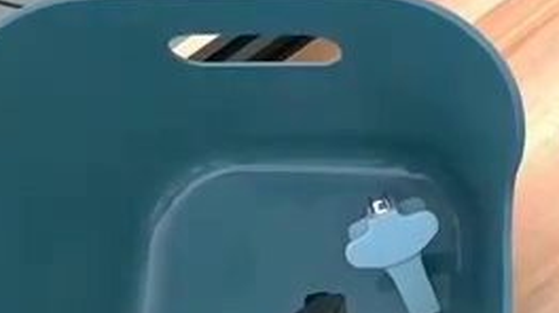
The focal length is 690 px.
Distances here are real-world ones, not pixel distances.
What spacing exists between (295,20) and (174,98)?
7.6 cm

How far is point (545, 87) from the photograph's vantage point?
1.007 feet

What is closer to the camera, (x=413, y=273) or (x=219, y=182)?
(x=413, y=273)

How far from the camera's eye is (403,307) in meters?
0.291

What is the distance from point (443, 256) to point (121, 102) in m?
0.145

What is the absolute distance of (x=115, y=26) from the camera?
9.63 inches

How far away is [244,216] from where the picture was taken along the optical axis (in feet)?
1.061

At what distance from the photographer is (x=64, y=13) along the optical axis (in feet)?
0.786

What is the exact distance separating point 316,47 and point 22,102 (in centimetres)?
14.0

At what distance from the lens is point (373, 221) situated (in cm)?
26.2

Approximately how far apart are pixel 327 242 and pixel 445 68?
0.115 meters

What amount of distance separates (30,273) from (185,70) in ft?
0.310

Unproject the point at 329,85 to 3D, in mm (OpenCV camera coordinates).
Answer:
(19, -26, 261)

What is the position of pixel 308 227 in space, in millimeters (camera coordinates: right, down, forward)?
(14, 32, 314)

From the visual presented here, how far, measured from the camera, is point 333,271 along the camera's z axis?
0.305 m

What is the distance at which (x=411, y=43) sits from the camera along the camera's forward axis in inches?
8.68

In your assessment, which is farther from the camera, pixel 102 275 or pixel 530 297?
pixel 102 275

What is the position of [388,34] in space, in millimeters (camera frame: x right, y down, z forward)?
(35, -39, 222)

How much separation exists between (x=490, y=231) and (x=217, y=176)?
0.440ft

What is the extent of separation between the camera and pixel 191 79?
27.2 cm
